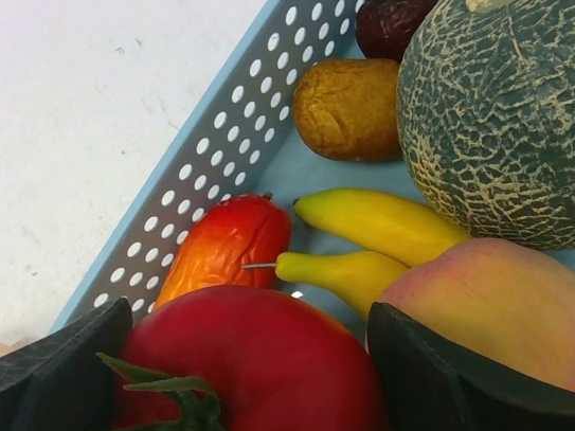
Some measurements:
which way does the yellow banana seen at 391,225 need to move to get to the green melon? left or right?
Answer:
right
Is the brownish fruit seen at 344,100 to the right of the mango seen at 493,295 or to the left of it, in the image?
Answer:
left
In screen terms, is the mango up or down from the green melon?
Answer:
down
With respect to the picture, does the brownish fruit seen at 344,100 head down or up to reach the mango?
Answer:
down
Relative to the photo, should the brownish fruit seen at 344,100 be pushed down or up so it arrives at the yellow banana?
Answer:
down
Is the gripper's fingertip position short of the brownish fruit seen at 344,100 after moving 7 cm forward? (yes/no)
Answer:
yes
